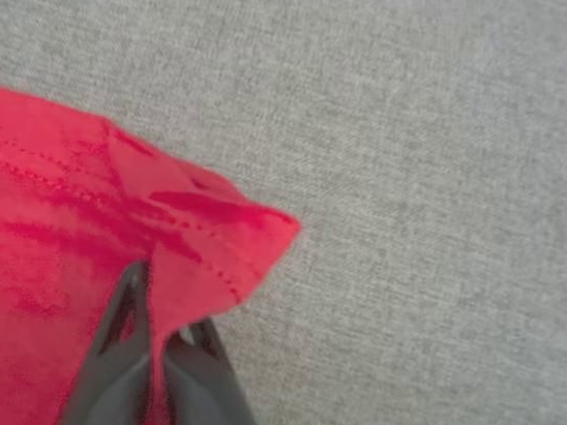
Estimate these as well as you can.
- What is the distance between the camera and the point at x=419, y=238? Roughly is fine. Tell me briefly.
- The depth is 6 inches.
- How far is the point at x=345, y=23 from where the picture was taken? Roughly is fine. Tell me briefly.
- It's roughly 7 inches from the lens.
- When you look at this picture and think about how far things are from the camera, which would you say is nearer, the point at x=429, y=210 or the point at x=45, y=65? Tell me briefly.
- The point at x=45, y=65, by the look of it.
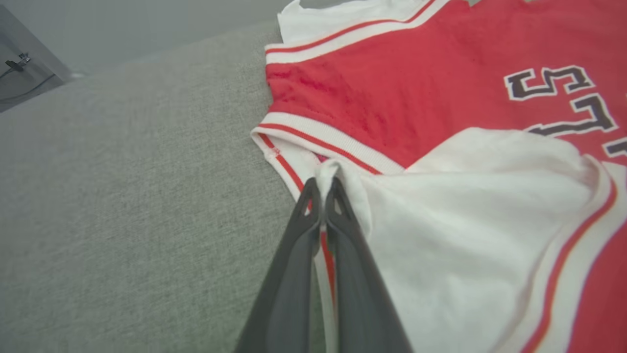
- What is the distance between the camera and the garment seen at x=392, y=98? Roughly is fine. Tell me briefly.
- The depth is 6 inches.
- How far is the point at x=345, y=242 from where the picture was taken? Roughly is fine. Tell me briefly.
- It's roughly 3 inches from the lens.
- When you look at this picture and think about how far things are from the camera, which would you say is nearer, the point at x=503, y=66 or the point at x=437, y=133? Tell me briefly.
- The point at x=437, y=133, by the look of it.
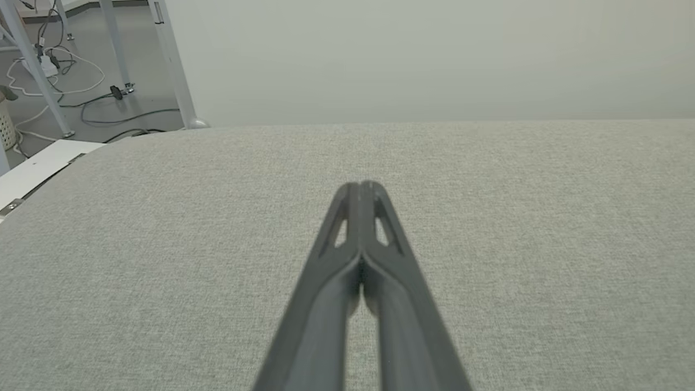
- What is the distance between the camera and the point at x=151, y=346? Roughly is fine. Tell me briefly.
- The depth is 10 inches.
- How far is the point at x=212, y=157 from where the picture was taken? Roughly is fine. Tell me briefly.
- It's roughly 16 inches from the lens.
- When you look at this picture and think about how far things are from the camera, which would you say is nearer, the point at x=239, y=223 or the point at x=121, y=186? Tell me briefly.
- The point at x=239, y=223, by the look of it.
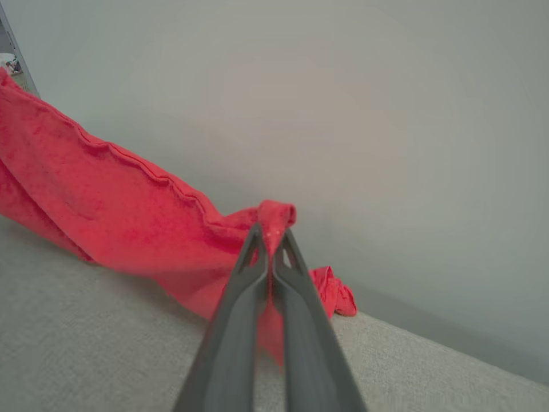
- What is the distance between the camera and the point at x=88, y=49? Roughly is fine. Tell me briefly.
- The depth is 16 inches.
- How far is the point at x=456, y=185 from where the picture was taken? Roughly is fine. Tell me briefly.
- It's roughly 12 inches from the lens.
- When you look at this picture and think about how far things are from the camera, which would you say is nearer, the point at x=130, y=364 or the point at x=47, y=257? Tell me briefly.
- The point at x=130, y=364, by the look of it.
